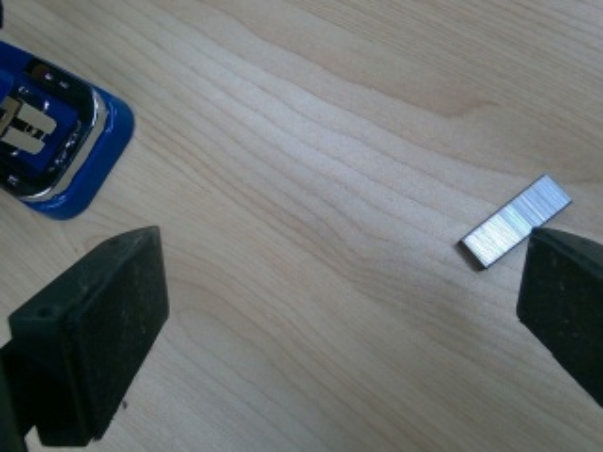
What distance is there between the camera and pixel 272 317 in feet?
0.488

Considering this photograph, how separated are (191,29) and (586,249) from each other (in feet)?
0.567

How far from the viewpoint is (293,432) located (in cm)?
13.9

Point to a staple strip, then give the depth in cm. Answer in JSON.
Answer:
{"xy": [515, 221], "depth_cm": 13.2}

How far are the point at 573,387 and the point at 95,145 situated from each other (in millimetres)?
192

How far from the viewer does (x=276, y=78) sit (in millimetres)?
168

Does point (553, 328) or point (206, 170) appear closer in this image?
point (553, 328)

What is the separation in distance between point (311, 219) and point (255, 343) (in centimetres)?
5.0

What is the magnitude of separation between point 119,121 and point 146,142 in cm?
1.3

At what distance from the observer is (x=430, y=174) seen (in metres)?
0.148

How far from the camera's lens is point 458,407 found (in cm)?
13.1

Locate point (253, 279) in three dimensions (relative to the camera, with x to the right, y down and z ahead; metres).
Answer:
(-0.018, 0.020, 0.153)

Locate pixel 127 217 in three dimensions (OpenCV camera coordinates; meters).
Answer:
(-0.071, -0.003, 0.168)

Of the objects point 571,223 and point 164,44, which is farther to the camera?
point 164,44

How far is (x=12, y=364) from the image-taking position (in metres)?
0.060

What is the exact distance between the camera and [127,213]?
0.169 metres

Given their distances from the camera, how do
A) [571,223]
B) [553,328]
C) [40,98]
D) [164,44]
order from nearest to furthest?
[553,328] → [571,223] → [40,98] → [164,44]

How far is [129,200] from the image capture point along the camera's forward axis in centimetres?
17.0
